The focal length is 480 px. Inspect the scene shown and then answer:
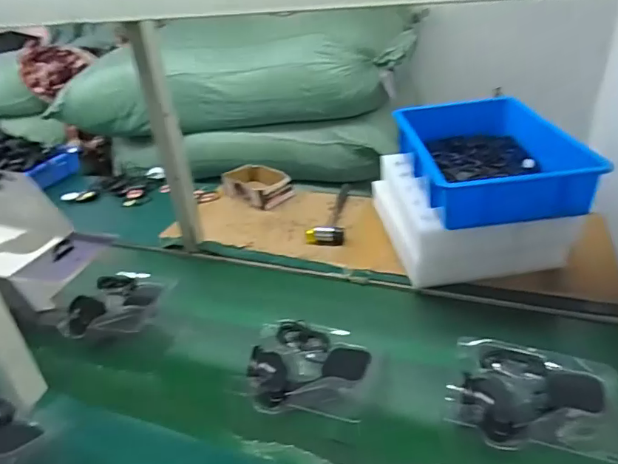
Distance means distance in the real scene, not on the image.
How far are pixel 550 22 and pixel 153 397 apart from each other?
2.146 meters

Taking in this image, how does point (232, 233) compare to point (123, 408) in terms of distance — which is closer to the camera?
point (123, 408)

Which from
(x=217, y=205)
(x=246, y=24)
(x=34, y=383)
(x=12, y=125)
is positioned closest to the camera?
(x=34, y=383)

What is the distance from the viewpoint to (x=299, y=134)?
6.496ft

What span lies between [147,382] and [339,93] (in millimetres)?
1370

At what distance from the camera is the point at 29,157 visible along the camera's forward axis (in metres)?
1.494

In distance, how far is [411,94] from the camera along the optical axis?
253.1cm

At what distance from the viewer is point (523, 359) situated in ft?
2.093

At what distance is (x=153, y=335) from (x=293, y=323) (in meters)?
0.268

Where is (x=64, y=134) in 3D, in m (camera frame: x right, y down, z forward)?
(-1.263, -0.503, 2.479)

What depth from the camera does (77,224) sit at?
4.421 ft

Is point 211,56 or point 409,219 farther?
point 211,56

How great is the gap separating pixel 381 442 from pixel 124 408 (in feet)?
1.350

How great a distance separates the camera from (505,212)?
807 mm

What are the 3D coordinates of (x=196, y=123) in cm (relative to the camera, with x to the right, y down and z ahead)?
(-48.2, -46.6, 204.9)

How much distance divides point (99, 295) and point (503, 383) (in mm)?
688

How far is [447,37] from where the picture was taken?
2425 millimetres

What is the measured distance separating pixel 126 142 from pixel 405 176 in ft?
6.553

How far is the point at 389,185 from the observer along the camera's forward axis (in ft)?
3.468

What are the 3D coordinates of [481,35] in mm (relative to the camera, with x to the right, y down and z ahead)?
(832, -946, 2310)

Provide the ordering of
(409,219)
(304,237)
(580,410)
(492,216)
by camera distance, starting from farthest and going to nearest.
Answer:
(304,237) > (409,219) > (492,216) > (580,410)

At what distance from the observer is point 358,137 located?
1.859 metres

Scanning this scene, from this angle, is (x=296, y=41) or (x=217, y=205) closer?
(x=217, y=205)
